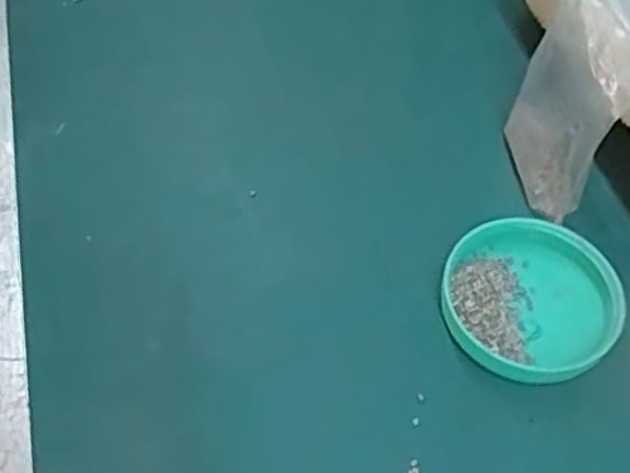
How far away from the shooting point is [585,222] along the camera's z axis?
34.3 centimetres

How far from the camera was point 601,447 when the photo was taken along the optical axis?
0.287 meters

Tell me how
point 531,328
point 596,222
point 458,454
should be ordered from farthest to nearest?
point 596,222 → point 531,328 → point 458,454

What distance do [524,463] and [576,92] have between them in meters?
0.140

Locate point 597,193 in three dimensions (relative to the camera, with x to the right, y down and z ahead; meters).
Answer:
(0.121, -0.019, 0.347)

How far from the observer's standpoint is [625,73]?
11.06 inches

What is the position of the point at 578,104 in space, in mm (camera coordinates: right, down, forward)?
(102, -51, 310)

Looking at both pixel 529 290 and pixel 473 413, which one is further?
pixel 529 290

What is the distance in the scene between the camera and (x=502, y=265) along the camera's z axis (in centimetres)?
32.2

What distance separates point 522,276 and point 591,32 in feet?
0.317

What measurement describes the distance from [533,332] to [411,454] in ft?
0.228

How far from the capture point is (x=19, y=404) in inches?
11.14

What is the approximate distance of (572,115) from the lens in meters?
0.316

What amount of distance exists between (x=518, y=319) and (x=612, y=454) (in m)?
0.057

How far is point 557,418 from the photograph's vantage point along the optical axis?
293 millimetres

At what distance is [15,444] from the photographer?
274 mm

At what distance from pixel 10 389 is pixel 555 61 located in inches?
9.68

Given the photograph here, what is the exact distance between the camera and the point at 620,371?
0.993 ft

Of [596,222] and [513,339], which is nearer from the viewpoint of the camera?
[513,339]

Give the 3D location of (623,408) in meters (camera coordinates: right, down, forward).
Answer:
(0.112, 0.062, 0.296)

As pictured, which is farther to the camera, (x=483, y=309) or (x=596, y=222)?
(x=596, y=222)

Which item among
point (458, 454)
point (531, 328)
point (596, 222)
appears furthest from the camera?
point (596, 222)
